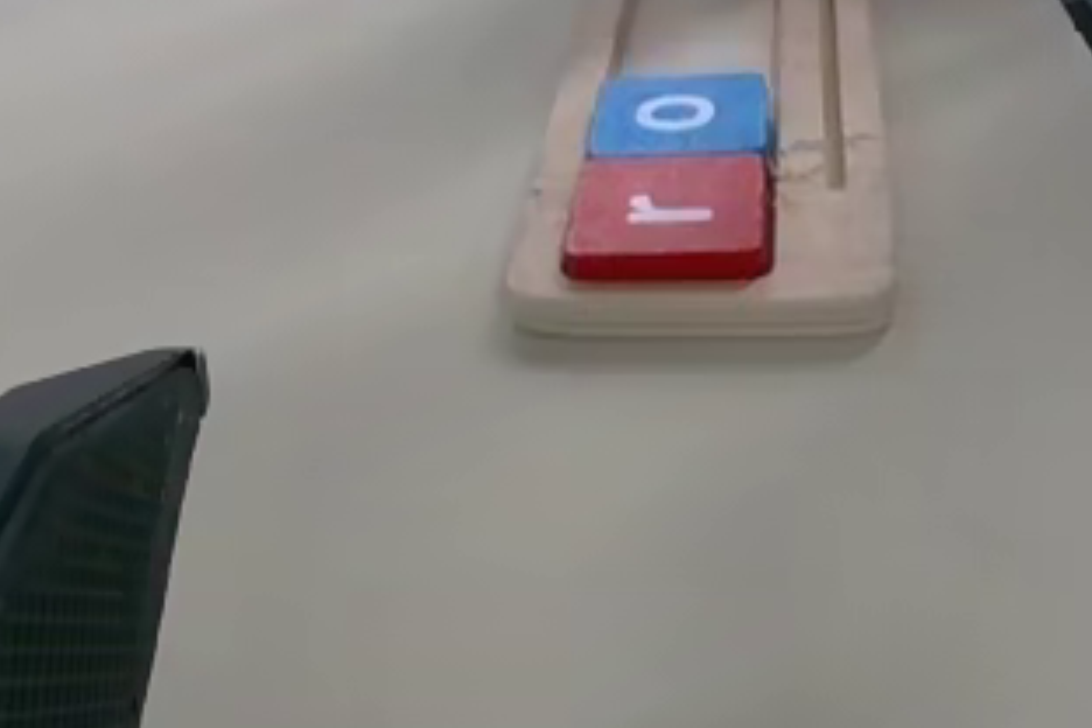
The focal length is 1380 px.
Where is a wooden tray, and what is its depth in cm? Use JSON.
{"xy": [831, 285], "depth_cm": 20.7}
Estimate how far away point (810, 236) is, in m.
0.22
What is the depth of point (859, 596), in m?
0.16
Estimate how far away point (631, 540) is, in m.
0.18
